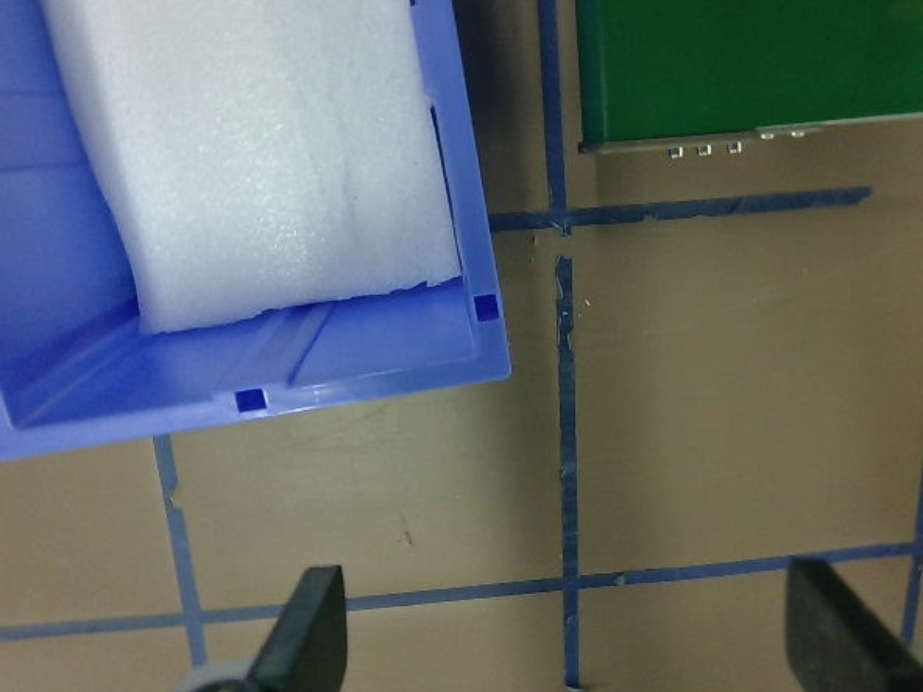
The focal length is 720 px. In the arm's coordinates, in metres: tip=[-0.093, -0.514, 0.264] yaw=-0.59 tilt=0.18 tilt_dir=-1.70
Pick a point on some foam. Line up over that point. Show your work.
Foam: pixel (244, 80)
Where the gripper would land: (507, 378)
Offset right in the picture ~ -0.118 m
Offset up in the picture ~ 0.121 m
Picture right, in the arm's axes = (cos(yaw), sin(yaw)) = (cos(-0.59), sin(-0.59)) = (0.831, -0.556)
Picture up, in the arm's axes = (-sin(yaw), cos(yaw)) = (0.556, 0.831)
Move = offset right * picture right + offset up * picture up = -0.118 * (0.831, -0.556) + 0.121 * (0.556, 0.831) = (-0.031, 0.166) m
Goal = tip + move = (-0.093, -0.514) + (-0.031, 0.166) = (-0.124, -0.348) m
Distance to move = sqrt((-0.031)**2 + 0.166**2) = 0.169 m
Lined up already (within 0.02 m)? 0.169 >= 0.02, so no
